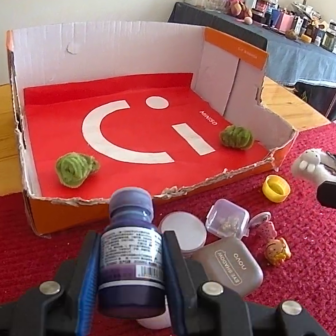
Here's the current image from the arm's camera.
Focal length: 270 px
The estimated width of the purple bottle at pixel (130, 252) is 25 mm.
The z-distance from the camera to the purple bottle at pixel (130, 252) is 97 mm.
